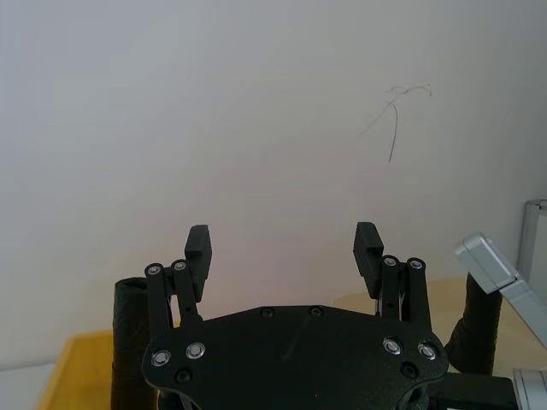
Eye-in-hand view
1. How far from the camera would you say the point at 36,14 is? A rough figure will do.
408 mm or so.
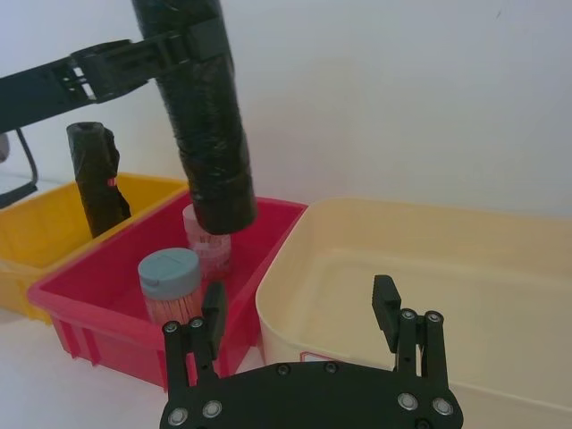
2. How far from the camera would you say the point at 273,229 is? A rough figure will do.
445 mm or so.
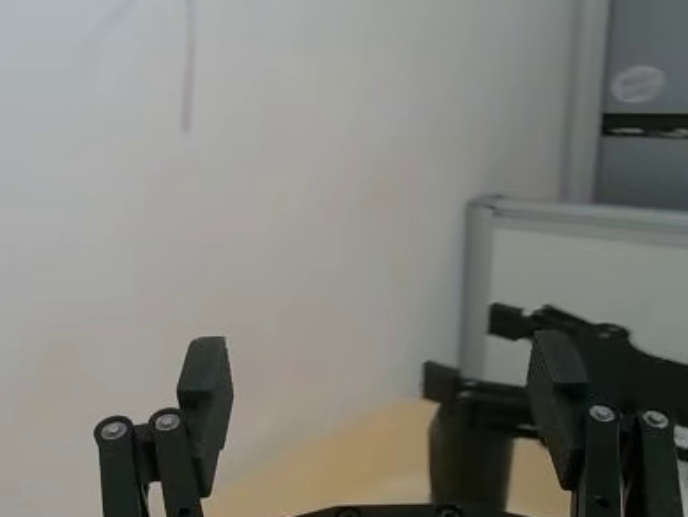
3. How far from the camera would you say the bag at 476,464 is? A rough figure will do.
339 mm or so.
